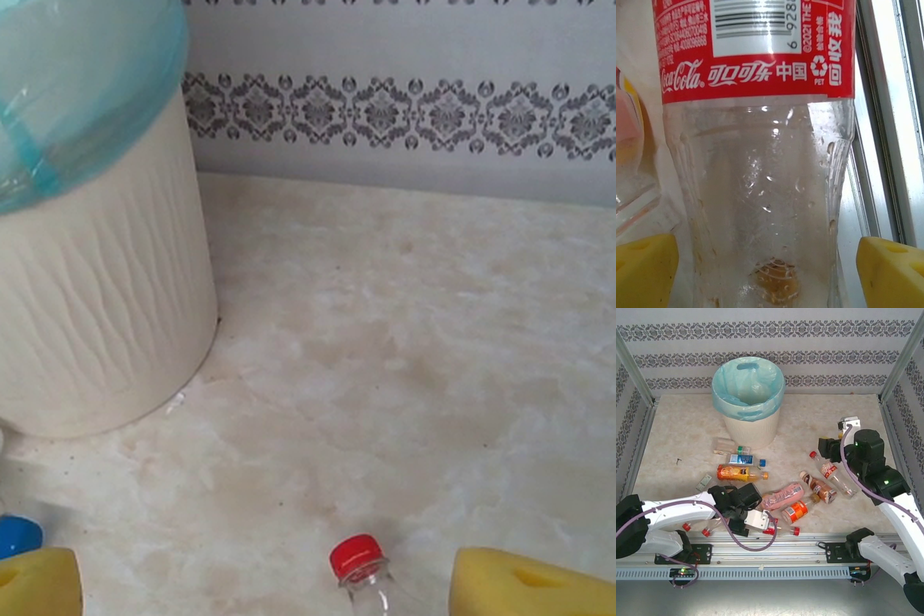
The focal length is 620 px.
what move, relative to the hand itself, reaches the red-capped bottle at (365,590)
6.0 centimeters right, then 21.4 centimeters down, then 19.3 centimeters forward.
